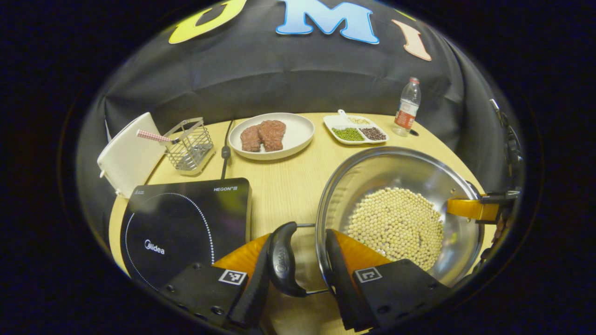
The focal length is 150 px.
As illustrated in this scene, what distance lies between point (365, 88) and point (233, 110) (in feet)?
1.614

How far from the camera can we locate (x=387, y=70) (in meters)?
0.338

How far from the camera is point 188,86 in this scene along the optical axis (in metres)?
0.336

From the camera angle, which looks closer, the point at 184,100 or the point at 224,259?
the point at 224,259

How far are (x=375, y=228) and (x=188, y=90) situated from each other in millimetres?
677

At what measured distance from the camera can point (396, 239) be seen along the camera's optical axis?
6.25 inches

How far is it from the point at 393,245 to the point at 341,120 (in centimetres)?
40.0

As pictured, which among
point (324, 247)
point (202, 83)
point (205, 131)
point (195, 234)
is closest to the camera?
point (324, 247)

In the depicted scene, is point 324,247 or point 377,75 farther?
point 377,75

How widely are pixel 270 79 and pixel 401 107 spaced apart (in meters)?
0.427

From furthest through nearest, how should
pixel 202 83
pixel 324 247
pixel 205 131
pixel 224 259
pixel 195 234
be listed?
pixel 202 83 > pixel 205 131 > pixel 195 234 > pixel 324 247 > pixel 224 259

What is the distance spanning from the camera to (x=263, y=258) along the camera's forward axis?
9.2 centimetres

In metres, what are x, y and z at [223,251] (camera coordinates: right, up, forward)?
(-0.075, -0.095, 0.114)

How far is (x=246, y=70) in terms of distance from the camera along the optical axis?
359mm

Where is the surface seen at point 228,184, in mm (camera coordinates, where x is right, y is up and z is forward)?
(-97, -24, 190)

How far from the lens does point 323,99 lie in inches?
18.52

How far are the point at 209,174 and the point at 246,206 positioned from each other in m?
0.182

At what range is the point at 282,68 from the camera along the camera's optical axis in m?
0.376

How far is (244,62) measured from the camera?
33.5 cm

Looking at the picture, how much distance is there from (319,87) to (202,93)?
0.413 m

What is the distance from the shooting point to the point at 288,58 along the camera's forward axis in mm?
350

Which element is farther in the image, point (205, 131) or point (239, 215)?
point (205, 131)

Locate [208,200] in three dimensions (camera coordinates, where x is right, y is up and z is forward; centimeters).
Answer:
(-11.8, -4.7, 16.7)
